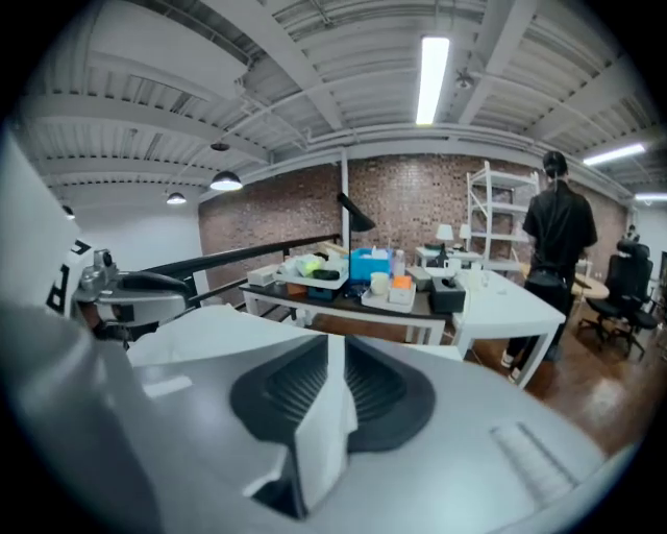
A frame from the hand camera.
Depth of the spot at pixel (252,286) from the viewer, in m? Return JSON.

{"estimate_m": 0.955}

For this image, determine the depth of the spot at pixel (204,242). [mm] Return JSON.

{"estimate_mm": 4819}

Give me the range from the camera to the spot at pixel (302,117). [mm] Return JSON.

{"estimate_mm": 2015}

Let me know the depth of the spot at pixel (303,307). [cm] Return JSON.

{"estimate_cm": 77.9}

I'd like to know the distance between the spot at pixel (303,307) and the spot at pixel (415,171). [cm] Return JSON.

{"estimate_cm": 273.8}

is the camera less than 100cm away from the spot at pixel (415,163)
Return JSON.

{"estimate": false}

